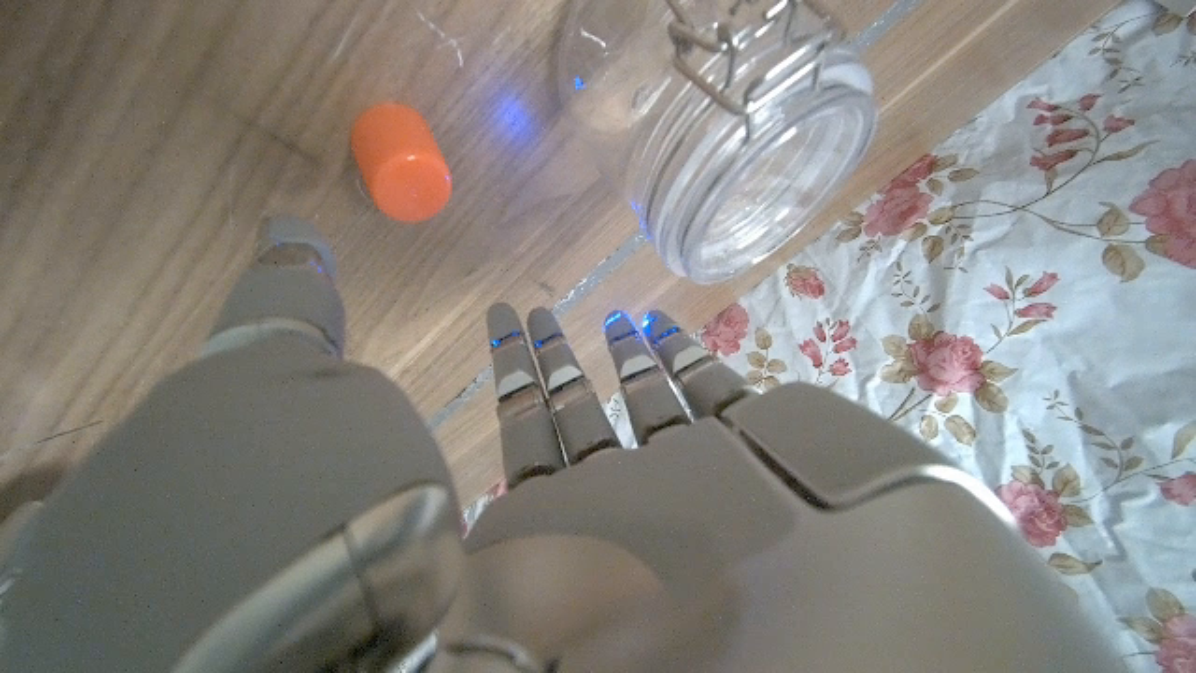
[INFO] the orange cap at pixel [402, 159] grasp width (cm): 2.5
